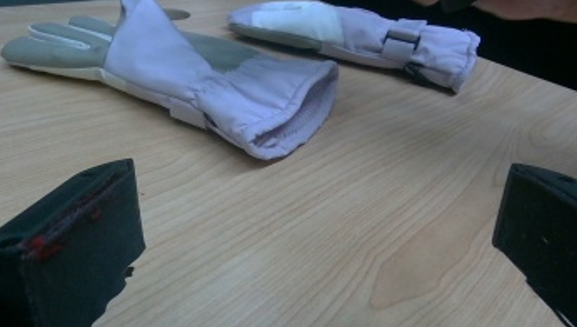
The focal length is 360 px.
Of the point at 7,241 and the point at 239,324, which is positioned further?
the point at 239,324

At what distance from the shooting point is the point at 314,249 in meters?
0.167

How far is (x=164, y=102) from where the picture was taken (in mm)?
226

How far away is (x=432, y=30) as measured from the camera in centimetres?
33.9

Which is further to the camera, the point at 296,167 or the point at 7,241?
the point at 296,167

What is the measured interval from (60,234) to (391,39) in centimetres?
32.6

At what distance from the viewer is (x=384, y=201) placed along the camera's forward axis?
0.201 m

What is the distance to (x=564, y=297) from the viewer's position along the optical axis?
0.238ft

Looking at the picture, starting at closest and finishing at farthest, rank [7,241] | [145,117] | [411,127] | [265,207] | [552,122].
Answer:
[7,241] < [265,207] < [145,117] < [411,127] < [552,122]

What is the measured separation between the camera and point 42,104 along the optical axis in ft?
0.781

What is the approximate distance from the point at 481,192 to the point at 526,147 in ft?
0.273

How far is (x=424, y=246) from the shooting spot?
0.177 m

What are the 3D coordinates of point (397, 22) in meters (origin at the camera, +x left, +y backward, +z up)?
(-0.104, -0.344, 0.134)

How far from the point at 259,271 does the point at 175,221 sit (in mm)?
48

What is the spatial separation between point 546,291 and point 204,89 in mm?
191

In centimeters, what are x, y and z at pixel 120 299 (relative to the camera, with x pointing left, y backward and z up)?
(6.3, -13.5, -5.1)

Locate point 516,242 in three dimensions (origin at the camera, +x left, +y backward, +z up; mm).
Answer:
(-53, -85, -18)

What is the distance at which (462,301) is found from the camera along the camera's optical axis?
0.154 meters

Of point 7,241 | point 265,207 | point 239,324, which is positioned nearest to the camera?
point 7,241

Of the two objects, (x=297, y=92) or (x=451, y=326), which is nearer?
(x=451, y=326)

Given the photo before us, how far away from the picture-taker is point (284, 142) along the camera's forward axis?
0.222 meters

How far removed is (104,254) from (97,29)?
0.292 metres

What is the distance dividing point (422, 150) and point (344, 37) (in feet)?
0.484
